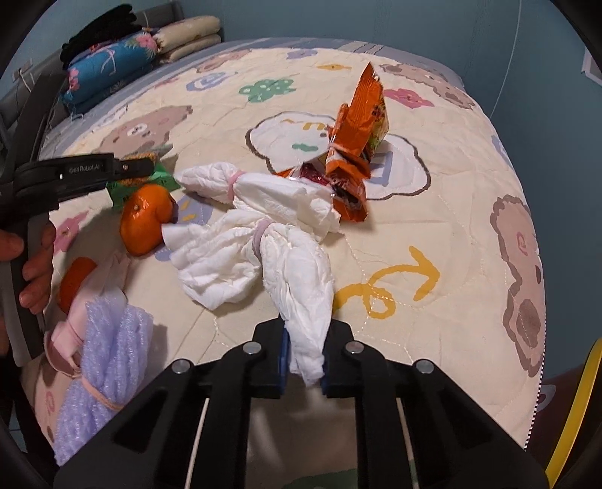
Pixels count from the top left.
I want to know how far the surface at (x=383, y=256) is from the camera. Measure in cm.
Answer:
14.6
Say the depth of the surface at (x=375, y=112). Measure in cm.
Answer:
15.8
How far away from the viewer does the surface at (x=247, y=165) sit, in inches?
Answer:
8.2
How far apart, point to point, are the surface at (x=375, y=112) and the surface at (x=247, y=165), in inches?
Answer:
5.0
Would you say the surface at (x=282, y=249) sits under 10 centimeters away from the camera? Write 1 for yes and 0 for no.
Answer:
0
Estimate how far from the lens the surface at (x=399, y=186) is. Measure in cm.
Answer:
17.9
